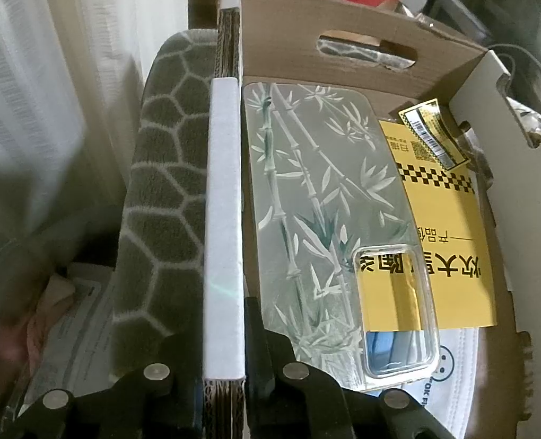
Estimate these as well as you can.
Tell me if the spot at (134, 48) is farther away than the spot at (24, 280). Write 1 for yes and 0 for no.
0
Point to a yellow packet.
(439, 214)
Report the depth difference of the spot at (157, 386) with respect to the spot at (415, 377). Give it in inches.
Approx. -2.2 in.
